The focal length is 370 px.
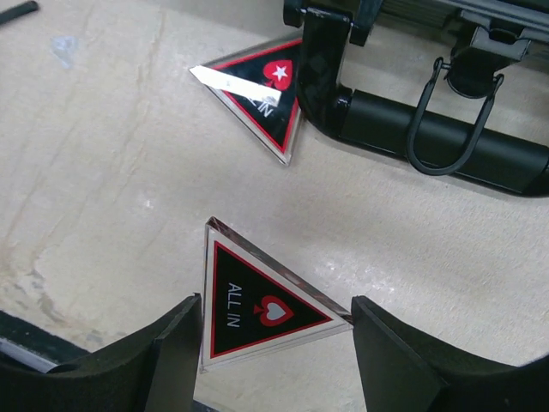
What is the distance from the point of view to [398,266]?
0.199 meters

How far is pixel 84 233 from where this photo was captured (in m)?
0.232

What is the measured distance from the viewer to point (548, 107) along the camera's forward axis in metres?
0.170

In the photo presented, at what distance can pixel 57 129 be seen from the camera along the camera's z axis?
0.725 feet

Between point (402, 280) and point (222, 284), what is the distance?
0.105m

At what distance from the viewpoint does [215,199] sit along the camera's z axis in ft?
0.693

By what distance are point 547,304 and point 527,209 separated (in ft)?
0.174

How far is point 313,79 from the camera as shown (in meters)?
0.160

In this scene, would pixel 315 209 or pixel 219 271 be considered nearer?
pixel 219 271

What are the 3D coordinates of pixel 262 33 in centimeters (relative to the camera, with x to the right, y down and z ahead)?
(-0.6, -8.7, 18.8)

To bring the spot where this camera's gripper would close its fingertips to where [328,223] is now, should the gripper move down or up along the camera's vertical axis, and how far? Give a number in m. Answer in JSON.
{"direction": "up", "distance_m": 0.028}

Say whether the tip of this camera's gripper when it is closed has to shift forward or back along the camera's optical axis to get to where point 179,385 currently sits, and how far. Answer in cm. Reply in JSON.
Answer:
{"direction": "back", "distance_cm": 4.7}

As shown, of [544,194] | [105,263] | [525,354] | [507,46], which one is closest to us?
[507,46]

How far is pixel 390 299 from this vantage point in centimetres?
20.4

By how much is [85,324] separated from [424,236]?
220 mm

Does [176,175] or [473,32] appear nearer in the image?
[473,32]

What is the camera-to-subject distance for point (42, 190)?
23.2 cm

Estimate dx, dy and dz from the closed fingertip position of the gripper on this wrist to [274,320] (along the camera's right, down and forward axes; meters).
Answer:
(-0.002, 0.008, 0.003)

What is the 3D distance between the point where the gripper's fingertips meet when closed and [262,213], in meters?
0.071

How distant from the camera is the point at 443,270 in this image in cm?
19.5

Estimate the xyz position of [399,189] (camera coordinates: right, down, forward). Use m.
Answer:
(0.065, -0.009, 0.191)

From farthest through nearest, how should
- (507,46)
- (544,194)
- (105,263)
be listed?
1. (105,263)
2. (544,194)
3. (507,46)

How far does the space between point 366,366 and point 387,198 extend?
3.98 inches

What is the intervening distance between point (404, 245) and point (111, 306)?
0.607 ft

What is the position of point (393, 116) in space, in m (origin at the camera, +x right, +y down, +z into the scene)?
(0.052, -0.039, 0.163)

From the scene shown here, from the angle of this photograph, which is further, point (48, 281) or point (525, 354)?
point (48, 281)

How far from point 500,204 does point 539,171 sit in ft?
0.099
